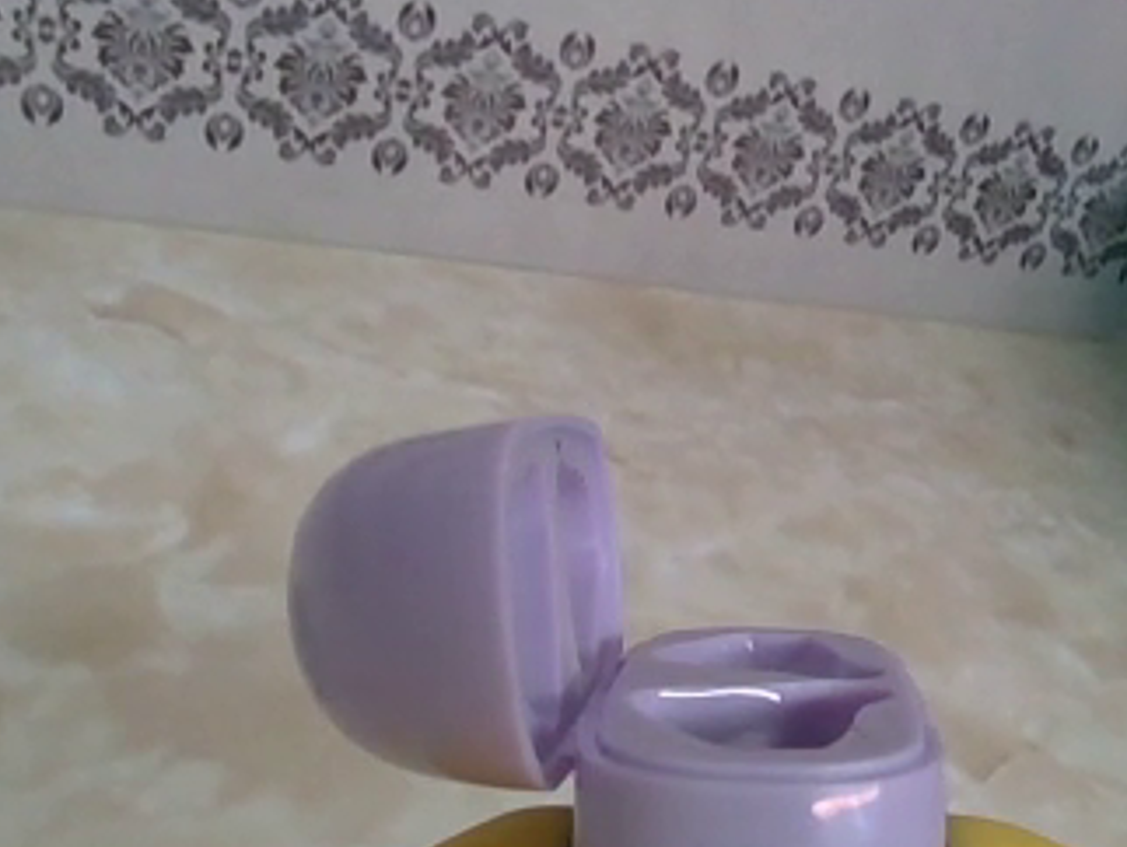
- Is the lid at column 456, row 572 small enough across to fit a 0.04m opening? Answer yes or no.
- yes
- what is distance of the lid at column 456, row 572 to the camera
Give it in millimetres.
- Close to 82mm.
